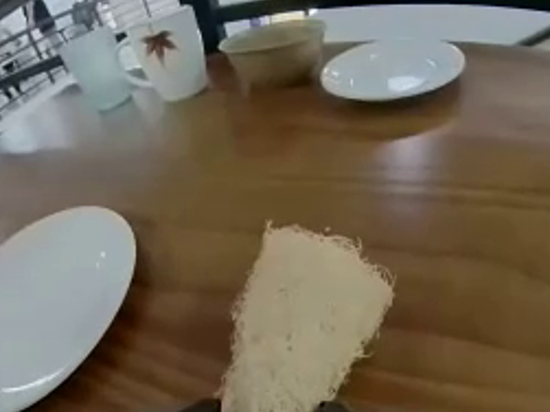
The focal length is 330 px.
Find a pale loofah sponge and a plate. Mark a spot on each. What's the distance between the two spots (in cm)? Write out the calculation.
Pale loofah sponge: pixel (314, 301), depth: about 10.7 cm
Plate: pixel (397, 66), depth: about 29.4 cm
Gap in the image plane: about 21.9 cm
Depth gap = 29.4 - 10.7 = 18.7 cm
Straight-line distance = sqrt(gap in the image plane^2 + depth gap^2) = sqrt(21.9^2 + 18.7^2) = 28.8 cm
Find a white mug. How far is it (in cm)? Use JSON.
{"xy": [167, 47], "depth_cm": 30.6}
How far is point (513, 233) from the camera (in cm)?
14.7
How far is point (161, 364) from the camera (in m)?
0.14
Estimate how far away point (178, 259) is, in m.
0.18
